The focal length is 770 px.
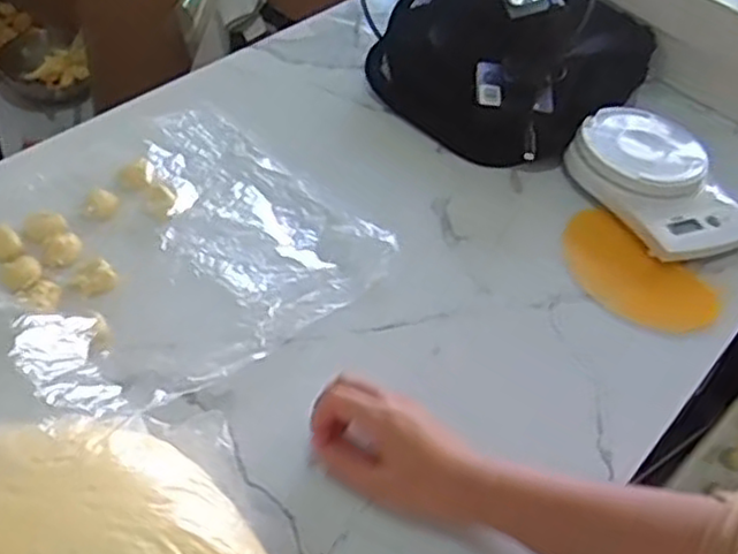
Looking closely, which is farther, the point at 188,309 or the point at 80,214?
the point at 80,214

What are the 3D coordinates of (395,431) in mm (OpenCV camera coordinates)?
(17, 103, 521)

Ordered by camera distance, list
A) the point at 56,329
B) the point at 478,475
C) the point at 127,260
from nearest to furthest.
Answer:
the point at 478,475, the point at 56,329, the point at 127,260

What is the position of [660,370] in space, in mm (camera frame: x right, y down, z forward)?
(239, 77, 655)

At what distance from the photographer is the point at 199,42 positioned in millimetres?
1446

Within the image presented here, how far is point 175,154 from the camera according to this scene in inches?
29.23

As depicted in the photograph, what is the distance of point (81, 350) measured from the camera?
55.6 cm

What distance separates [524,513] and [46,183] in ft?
1.641

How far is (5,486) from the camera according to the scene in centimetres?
44.6

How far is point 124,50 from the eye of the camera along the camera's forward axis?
1.480m

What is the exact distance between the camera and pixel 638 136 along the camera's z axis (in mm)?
799

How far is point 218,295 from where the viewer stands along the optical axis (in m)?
0.619

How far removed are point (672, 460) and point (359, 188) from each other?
0.560m

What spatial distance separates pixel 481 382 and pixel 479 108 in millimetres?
304

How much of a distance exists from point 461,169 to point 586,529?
1.379 ft

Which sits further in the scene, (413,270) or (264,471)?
(413,270)

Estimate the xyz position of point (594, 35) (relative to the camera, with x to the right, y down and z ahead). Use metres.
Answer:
(0.253, -0.273, 0.887)

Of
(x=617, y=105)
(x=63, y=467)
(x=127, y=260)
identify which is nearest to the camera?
(x=63, y=467)

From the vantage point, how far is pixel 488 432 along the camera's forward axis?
0.610 metres

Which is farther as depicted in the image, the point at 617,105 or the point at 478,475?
the point at 617,105

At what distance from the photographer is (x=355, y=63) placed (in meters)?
0.908

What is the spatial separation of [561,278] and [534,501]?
26.7cm

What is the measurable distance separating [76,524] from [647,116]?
2.263 feet
